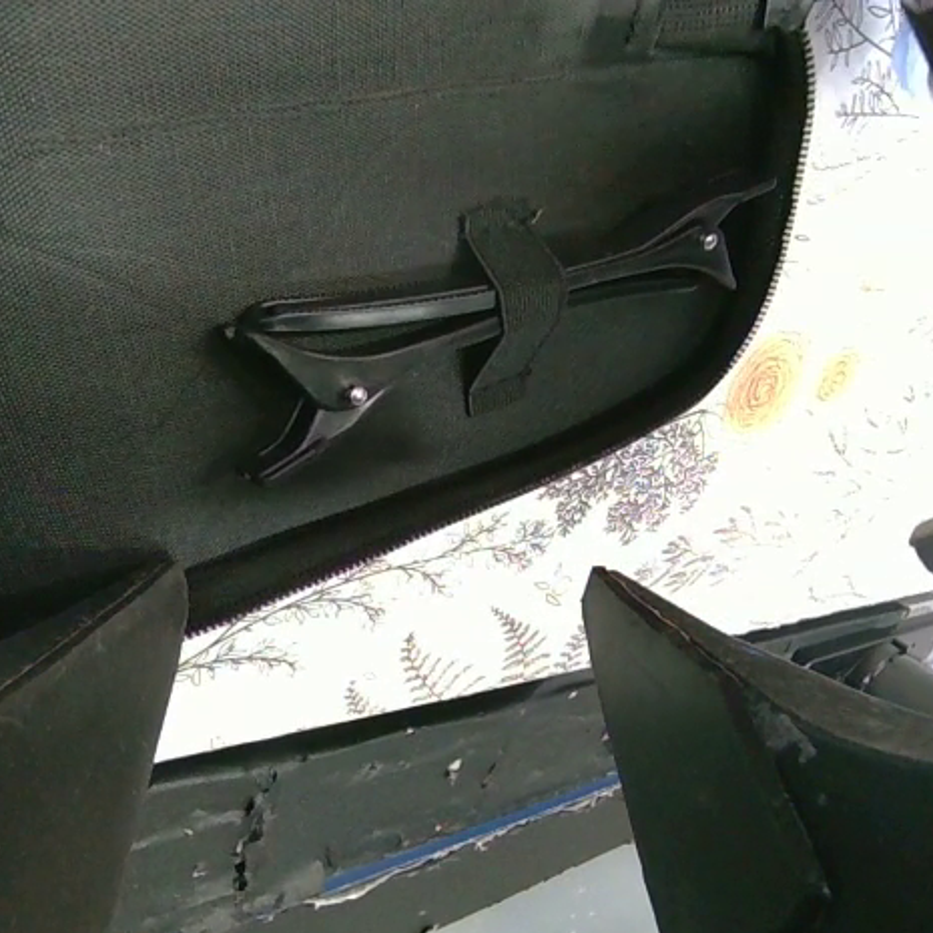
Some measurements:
[request] If this photo were flipped top-to-bottom, on which side would the black pouch appear, left or right?
[reply] Left.
[request] If the next step is backing off from the black pouch, which way, right or left in the camera image, should the gripper head?
[reply] Right.
